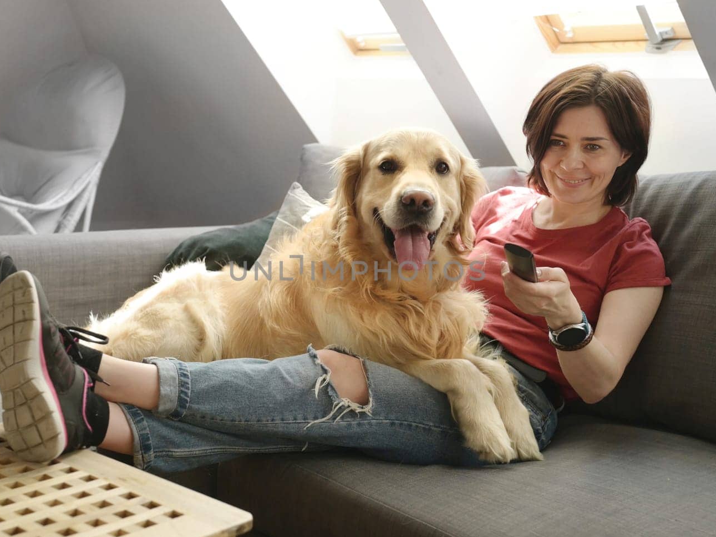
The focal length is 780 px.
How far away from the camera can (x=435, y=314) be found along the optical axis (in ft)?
5.72

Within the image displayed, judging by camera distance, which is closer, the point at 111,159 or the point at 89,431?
the point at 89,431

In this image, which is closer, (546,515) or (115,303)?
(546,515)

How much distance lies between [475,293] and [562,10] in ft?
4.12

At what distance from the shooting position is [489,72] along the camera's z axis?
2738 millimetres

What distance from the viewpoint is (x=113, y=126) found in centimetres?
381

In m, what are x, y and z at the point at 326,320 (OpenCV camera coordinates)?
(-0.07, 0.12, 1.74)

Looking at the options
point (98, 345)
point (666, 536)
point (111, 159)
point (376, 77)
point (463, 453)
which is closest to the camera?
point (666, 536)

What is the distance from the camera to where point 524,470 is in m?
1.48

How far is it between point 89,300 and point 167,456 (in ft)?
3.98

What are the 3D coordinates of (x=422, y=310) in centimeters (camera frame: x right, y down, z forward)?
(14, 9, 174)

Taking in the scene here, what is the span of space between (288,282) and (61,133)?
8.18 ft

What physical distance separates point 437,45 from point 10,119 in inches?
100

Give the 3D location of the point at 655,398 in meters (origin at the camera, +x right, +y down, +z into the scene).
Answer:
(0.64, 0.28, 1.69)

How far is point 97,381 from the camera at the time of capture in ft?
4.54

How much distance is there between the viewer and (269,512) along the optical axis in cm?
156

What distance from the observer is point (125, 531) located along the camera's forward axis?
1003mm

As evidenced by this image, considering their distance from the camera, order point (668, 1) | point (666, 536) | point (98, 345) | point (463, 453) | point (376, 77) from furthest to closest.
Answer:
point (376, 77)
point (668, 1)
point (98, 345)
point (463, 453)
point (666, 536)

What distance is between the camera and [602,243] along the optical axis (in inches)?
69.5

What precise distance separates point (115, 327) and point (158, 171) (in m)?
2.90

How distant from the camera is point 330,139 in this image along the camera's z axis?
347 centimetres

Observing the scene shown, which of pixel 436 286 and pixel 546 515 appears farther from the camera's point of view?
pixel 436 286

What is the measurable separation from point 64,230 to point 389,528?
2.71 metres
